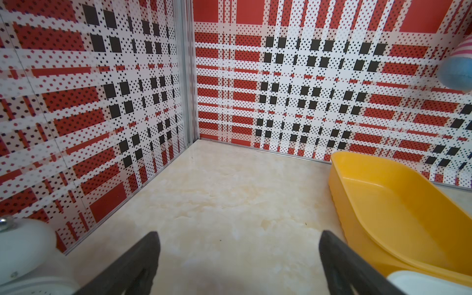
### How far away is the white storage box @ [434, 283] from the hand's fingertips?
0.207 metres.

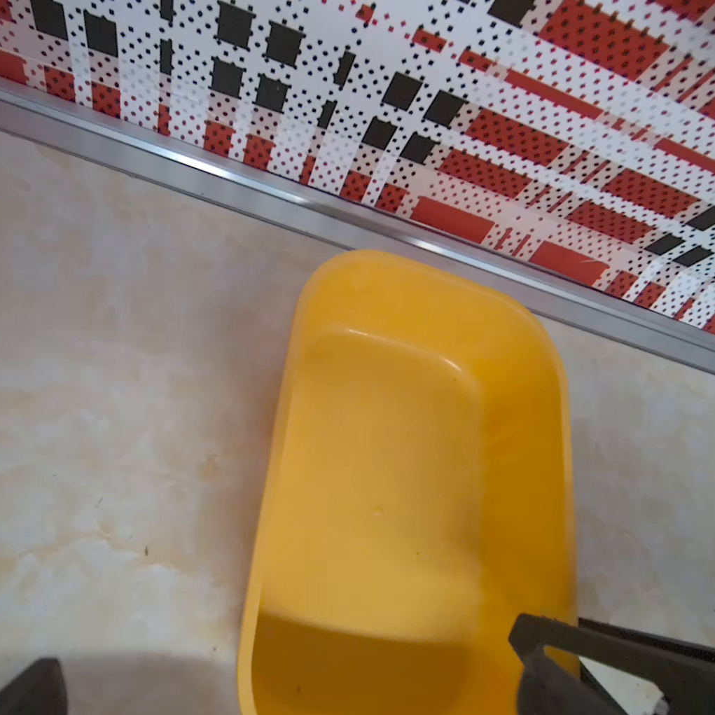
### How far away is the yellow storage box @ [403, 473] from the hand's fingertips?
0.216 metres.

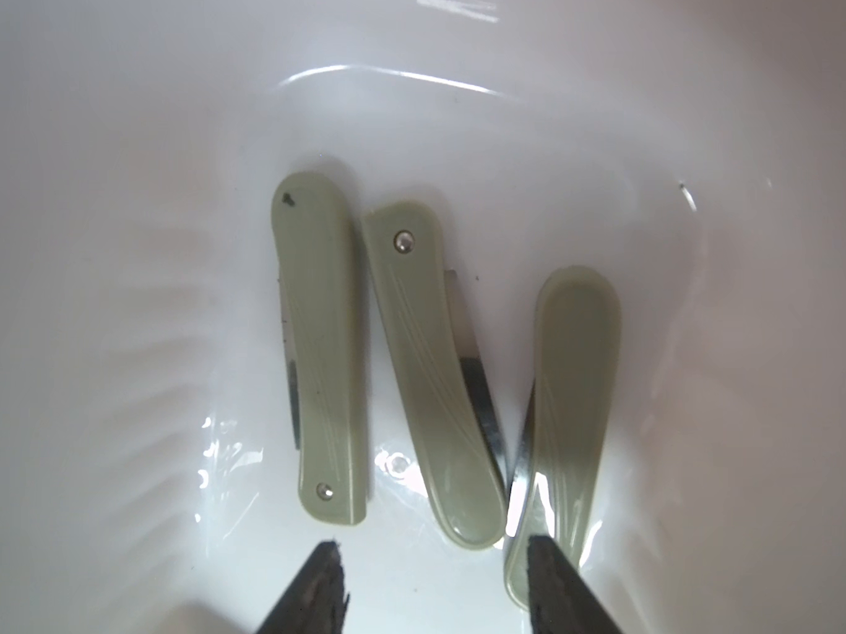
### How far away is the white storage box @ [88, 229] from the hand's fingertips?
0.105 metres.

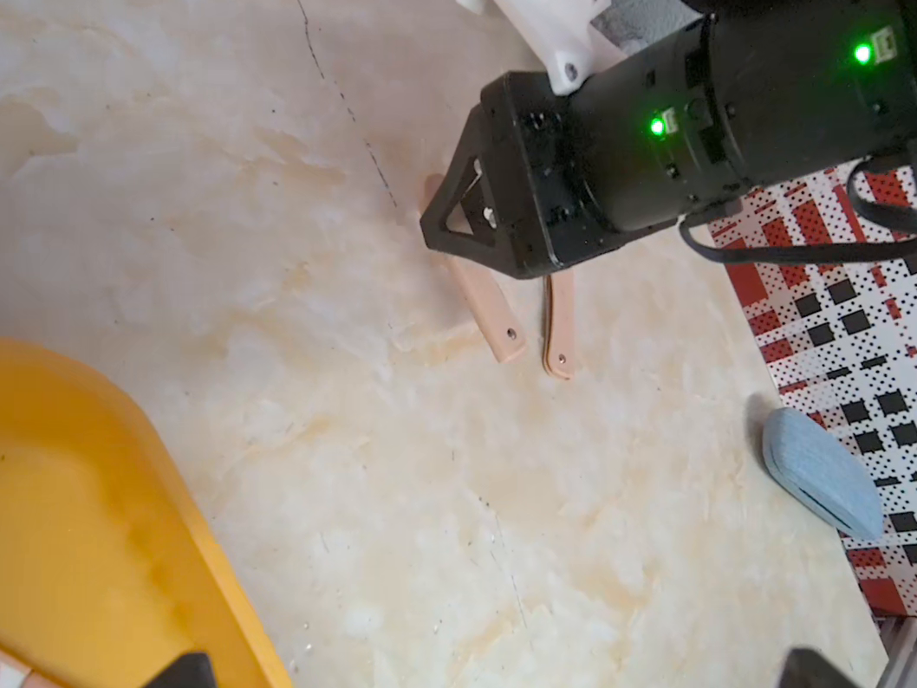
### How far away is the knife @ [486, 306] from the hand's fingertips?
0.259 metres.

